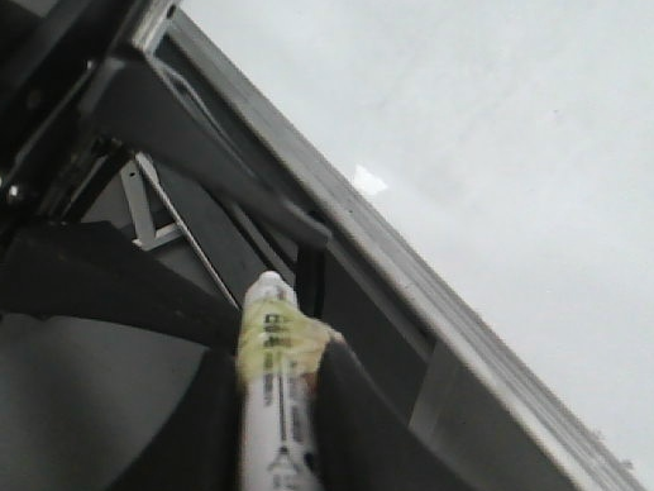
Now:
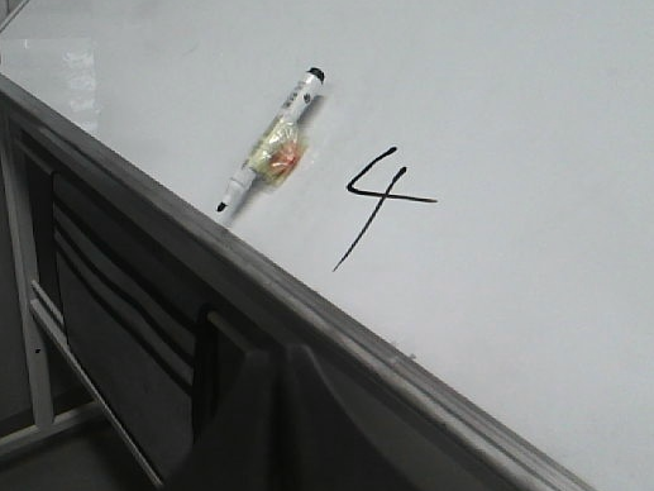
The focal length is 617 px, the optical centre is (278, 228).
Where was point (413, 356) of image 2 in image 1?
[628, 464]
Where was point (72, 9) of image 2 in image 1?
out of view
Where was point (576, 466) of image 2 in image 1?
out of view
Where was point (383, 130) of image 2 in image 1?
[611, 51]
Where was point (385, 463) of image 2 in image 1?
on the gripper
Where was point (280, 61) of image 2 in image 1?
out of view
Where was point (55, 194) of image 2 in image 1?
hidden
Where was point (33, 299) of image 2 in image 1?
hidden
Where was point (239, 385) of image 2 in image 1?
on the gripper
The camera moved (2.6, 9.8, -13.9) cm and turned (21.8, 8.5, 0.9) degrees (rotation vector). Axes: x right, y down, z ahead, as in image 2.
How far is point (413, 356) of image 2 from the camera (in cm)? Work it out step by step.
Match in image 1: (628, 464)
Lens distortion: small
Corrected for the turn = (628, 464) rotated by (-21.8, -8.5, -0.9) degrees = (591, 754)
Shift in y = 754 − 356 = 398 px
Pixels from centre = 754 − 228 = 526 px
Depth = (focal length × move down − pixels from centre × move ahead) / shift = (617 × 9.8 − 526 × (-13.9)) / 398 = (6046.6 − (-7311.4)) / 398 = 13358 / 398 = 33.6 cm
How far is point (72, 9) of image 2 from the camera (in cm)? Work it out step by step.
Match in image 1: out of view, so can't triangulate
Estimated depth ≈ 79.7 cm
